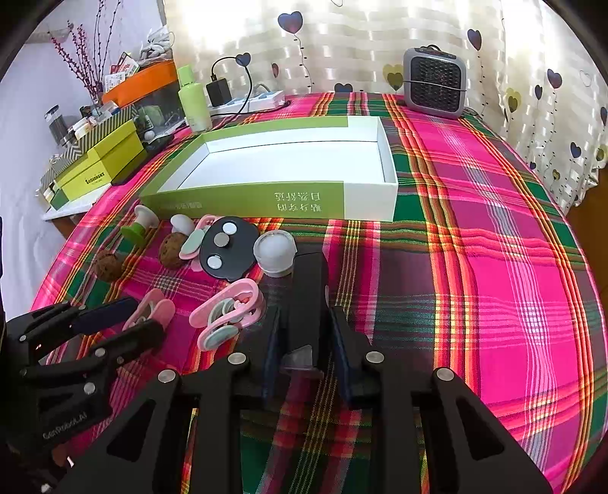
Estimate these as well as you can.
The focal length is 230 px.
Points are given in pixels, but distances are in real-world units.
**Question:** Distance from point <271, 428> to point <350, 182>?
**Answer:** around 15.4 cm

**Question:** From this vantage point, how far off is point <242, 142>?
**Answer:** around 28.6 cm

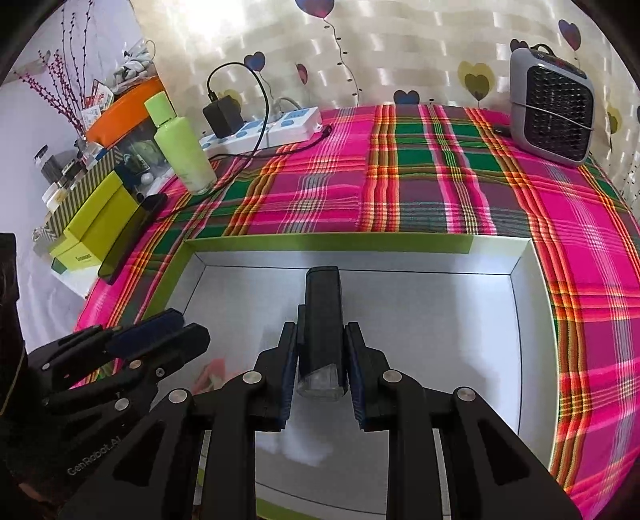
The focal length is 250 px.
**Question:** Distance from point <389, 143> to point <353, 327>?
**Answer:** around 22.8 cm

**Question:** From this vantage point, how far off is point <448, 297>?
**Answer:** around 13.0 cm

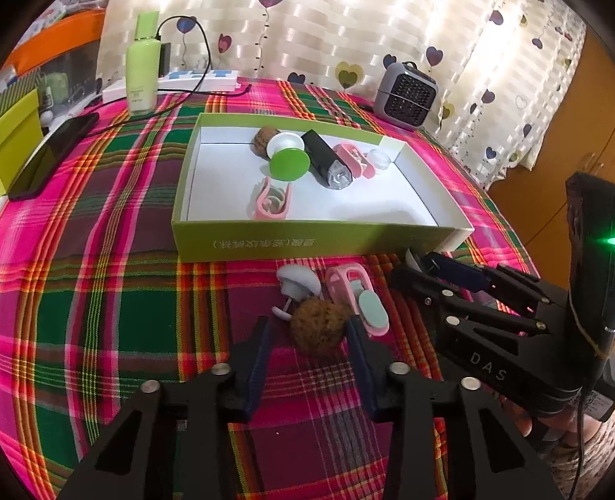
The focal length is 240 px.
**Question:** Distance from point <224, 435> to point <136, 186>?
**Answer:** around 19.2 cm

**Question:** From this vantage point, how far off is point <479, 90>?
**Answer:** around 48.5 cm

